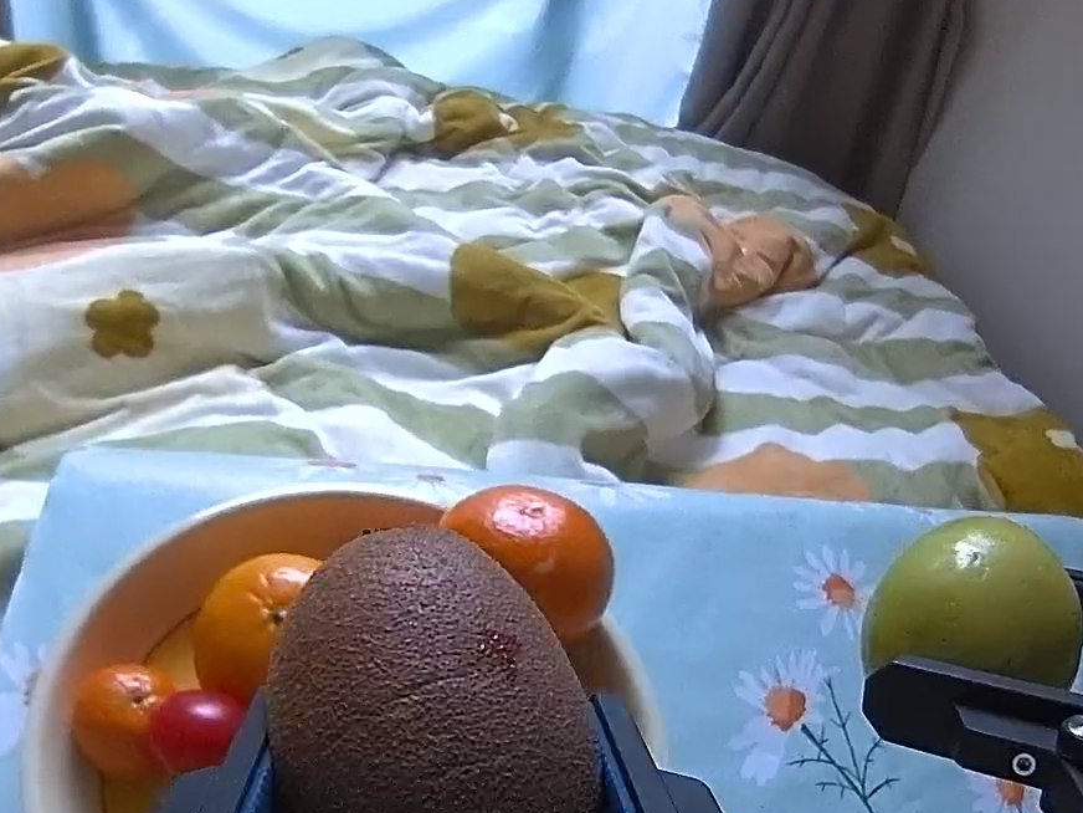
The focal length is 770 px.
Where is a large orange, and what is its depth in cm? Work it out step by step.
Location: (540, 535)
Edge pixels: (485, 490), (606, 606)
Size in pixels = √((606 - 485)² + (606 - 490)²) = 168 px
Real size ≈ 5.2 cm
Distance = focal length · real size / size in pixels = 770 · 5.2 / 168 = 23.8 cm
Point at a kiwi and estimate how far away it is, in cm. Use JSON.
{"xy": [430, 720], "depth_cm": 9.5}
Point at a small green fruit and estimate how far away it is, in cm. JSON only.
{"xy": [981, 597], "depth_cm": 12.9}
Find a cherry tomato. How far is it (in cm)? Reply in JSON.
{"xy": [195, 726], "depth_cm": 19.8}
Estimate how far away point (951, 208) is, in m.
1.065
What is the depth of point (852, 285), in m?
0.885
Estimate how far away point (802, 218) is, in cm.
93.1
